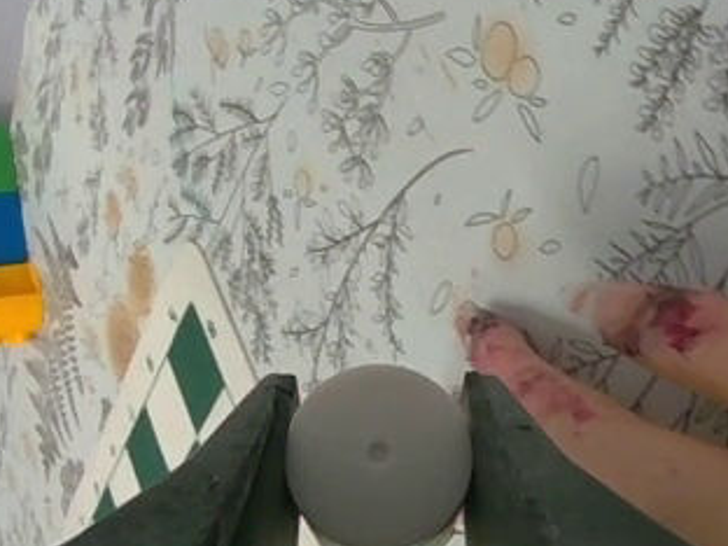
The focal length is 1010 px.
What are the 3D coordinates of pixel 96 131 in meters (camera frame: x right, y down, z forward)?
(-0.116, -0.061, 0.442)

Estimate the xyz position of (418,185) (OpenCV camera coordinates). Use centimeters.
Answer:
(1.4, -2.2, 25.3)

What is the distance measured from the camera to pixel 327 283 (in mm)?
294

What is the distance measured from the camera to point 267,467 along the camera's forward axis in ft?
0.365

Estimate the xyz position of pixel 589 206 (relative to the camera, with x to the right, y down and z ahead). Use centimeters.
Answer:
(4.6, -1.4, 20.6)

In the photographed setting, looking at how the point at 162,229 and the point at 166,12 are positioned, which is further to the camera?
the point at 162,229

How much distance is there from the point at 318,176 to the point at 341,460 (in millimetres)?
180

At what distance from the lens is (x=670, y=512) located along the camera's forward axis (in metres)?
0.150

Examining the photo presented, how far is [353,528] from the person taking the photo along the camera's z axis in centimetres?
11.9

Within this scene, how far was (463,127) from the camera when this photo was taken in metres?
0.237

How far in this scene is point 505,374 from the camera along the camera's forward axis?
0.655ft

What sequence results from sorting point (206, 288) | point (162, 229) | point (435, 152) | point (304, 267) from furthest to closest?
point (162, 229) > point (206, 288) > point (304, 267) > point (435, 152)

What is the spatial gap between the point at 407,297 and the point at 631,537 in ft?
0.586

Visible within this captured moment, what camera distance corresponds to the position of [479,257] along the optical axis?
236 millimetres

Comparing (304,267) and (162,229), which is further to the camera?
(162,229)

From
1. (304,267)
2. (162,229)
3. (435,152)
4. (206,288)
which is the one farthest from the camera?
(162,229)

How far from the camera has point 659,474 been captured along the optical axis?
6.08 inches

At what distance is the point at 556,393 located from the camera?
18.1cm

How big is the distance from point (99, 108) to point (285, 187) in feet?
0.537

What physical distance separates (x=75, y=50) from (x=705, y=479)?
1.235 feet

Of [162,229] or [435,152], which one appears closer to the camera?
[435,152]

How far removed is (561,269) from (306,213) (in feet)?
0.347

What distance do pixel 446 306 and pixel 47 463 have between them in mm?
385
